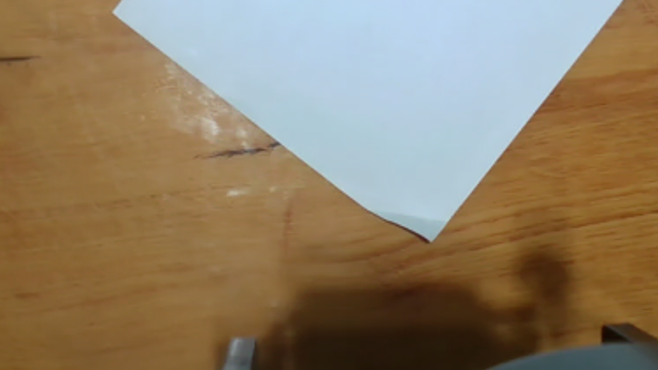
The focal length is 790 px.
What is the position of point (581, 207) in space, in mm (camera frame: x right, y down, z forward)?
(135, 12, 434)

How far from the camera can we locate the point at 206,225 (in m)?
0.425

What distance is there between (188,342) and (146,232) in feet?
0.210

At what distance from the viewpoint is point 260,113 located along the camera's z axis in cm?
42.2

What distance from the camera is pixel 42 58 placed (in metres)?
0.415

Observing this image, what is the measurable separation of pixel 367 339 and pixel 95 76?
20.3cm

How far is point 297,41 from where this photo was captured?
421 millimetres

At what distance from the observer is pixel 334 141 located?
0.425 metres

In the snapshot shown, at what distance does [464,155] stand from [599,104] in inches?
3.01

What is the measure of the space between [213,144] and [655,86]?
237 millimetres

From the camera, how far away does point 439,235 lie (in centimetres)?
43.1

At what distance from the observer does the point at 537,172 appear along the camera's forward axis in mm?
432

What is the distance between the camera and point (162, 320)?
0.427 metres

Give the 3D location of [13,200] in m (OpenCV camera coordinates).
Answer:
(-0.169, 0.009, 0.419)

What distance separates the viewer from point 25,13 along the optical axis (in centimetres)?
41.3

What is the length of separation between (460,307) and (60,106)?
0.241 m

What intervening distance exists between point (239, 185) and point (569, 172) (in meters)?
0.177

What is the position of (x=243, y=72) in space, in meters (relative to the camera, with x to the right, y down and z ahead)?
(-0.046, -0.060, 0.421)
